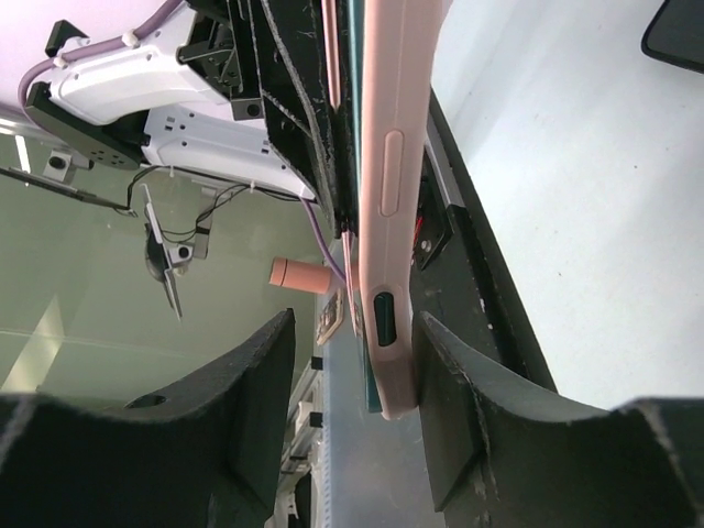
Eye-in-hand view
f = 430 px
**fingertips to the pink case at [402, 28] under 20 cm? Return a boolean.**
True

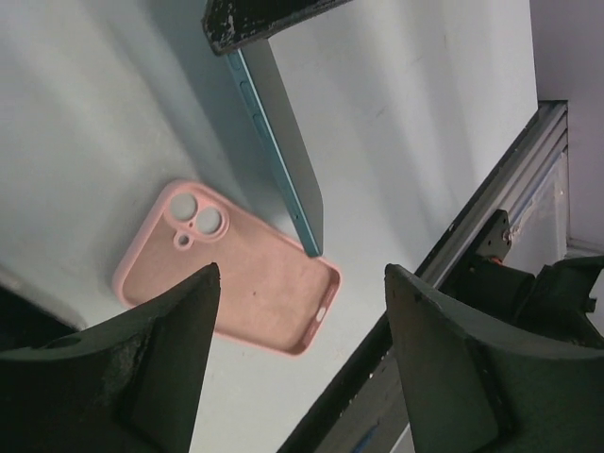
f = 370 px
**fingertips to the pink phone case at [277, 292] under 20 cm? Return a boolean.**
True

